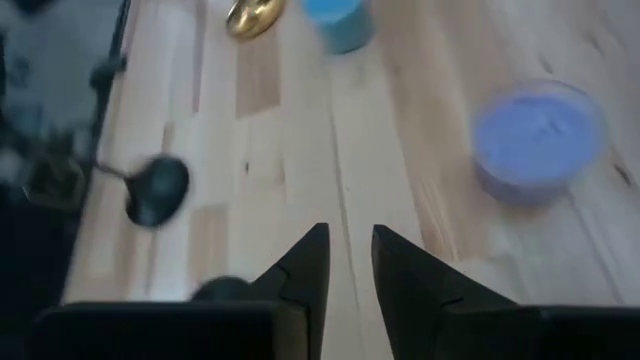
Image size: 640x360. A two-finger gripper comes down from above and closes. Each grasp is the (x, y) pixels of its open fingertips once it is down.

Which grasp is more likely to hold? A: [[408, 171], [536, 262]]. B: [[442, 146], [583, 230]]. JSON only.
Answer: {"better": "B", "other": "slips"}

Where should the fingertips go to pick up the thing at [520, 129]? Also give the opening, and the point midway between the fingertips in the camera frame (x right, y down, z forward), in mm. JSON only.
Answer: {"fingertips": [[453, 149], [605, 181]], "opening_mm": 70, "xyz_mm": [104, -10, 168]}

